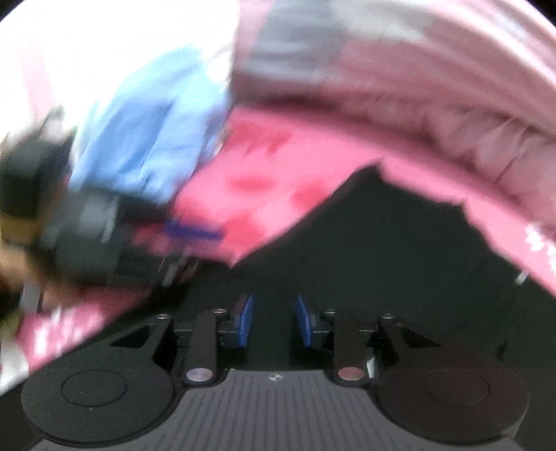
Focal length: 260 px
deeper object, pixel column 108, row 90 vs pixel column 452, row 269:
pixel column 108, row 90
estimated depth of pixel column 439, row 296 (millimetres):
177
distance from camera to pixel column 108, row 292 (millimetres):
186
pixel column 423, row 62 or pixel column 202, row 43 farther away:
pixel column 202, row 43
real distance pixel column 423, row 62 to pixel column 439, row 296 (millimetres):
246
